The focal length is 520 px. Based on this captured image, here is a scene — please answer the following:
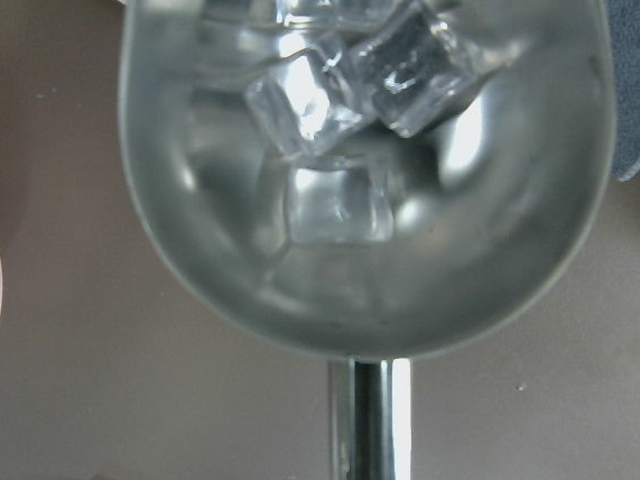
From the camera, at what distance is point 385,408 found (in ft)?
0.343

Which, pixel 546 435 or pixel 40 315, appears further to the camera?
pixel 546 435

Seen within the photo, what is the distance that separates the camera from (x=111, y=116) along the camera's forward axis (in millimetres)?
261

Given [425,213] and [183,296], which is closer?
[425,213]

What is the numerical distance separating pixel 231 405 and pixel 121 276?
12.7 cm

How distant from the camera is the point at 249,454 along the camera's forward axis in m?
0.399

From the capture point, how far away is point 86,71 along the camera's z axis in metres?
0.251

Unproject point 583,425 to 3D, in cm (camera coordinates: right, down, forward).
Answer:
(20.6, 14.5, 40.3)

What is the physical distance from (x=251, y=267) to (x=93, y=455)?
0.307 metres

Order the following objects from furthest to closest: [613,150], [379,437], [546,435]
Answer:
[546,435], [613,150], [379,437]

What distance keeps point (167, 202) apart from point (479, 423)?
1.009 ft

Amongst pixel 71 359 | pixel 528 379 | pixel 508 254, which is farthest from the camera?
pixel 528 379

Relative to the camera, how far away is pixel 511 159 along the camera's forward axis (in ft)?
0.632

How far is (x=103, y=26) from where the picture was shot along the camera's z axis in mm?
241

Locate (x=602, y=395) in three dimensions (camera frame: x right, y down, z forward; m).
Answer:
(0.212, 0.117, 0.387)

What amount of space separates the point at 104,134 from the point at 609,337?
34.6 centimetres

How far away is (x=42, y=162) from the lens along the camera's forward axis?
10.72 inches

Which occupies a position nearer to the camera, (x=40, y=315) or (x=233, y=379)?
(x=40, y=315)

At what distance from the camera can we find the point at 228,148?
180 mm

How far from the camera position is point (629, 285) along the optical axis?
33.7cm

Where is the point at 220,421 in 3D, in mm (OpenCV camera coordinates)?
(-73, 133, 378)

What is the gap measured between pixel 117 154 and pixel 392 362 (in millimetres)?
216

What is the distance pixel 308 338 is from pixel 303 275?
0.020m
